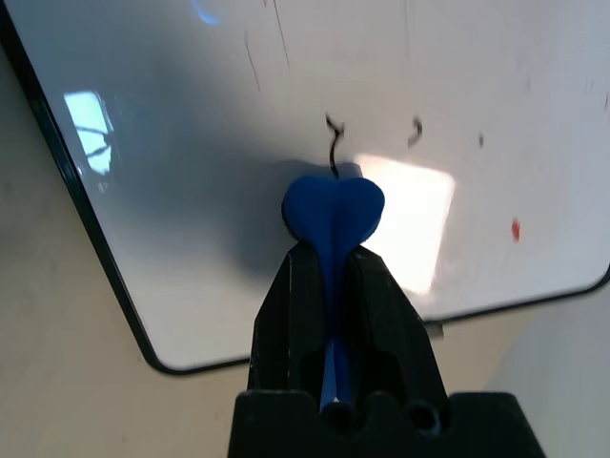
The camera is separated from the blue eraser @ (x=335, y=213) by 11.5cm.
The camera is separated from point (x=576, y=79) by 13.2cm.
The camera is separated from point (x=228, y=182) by 13.3cm.
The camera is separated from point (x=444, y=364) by 18.3cm.
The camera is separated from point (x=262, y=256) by 14.7cm.
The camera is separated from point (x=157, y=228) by 13.6cm.
